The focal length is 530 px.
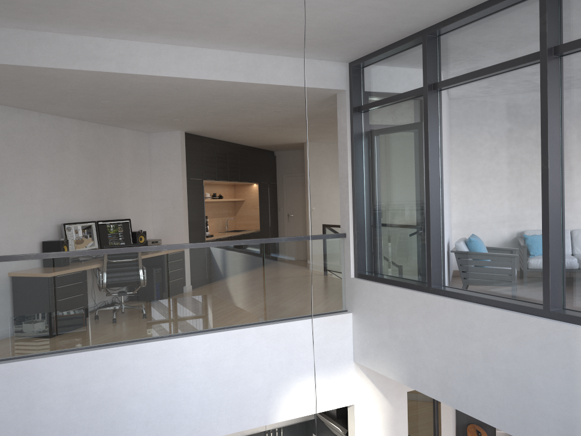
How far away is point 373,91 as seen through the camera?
5745 millimetres

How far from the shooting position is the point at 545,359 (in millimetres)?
3746

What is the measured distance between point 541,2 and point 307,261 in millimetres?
3317

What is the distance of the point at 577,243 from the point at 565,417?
3.91 feet

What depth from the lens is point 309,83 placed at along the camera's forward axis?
571cm

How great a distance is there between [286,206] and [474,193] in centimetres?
879

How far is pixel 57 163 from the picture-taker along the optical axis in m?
7.02

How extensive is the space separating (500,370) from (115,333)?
133 inches

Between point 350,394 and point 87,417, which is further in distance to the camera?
point 350,394

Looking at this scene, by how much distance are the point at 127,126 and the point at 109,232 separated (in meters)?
1.68

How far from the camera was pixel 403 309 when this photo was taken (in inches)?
204

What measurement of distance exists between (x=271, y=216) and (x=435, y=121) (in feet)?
26.8

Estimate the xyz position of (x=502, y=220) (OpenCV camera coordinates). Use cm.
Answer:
(170, 2, 425)

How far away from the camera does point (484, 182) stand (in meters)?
4.40

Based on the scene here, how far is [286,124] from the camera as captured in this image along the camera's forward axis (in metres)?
8.49

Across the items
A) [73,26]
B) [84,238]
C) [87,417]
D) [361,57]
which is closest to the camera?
[73,26]

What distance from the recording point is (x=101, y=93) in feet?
18.7

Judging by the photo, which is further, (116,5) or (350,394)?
(350,394)

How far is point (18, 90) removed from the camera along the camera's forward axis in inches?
215

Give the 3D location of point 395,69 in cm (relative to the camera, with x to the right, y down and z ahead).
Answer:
(106, -150, 539)

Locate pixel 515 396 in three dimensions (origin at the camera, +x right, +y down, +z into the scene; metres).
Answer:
(1.70, 1.34, 3.99)

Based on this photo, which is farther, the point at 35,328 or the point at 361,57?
the point at 361,57

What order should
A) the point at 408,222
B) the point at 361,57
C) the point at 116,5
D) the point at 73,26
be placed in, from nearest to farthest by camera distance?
the point at 116,5 < the point at 73,26 < the point at 408,222 < the point at 361,57
